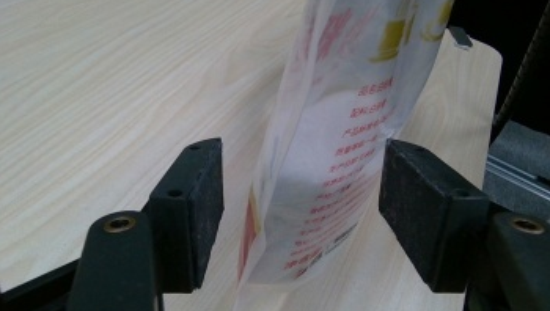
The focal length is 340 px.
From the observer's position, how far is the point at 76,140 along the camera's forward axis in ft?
0.84

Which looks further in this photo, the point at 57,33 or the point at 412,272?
the point at 57,33

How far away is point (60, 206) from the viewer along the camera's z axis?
21.9 cm

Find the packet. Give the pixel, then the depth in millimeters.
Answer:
[333, 151], 109 millimeters

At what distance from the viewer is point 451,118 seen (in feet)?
1.12

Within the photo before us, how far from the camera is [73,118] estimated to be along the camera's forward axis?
268mm

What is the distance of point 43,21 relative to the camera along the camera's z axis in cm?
34.4

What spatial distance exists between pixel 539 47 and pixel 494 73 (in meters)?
0.19

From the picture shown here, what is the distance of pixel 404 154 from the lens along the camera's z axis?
98 millimetres

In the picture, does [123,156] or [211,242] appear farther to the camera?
[123,156]

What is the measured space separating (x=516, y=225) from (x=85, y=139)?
27.0cm

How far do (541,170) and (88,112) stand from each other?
4.990 ft

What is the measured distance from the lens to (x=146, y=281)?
0.06 m

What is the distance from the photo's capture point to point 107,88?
0.970ft

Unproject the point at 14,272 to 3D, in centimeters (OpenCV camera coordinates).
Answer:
(-14.5, 6.5, 18.9)

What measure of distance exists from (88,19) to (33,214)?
0.765ft

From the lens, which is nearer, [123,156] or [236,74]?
[123,156]

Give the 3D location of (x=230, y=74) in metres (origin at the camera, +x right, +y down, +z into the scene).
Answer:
(-0.043, -0.078, 0.334)
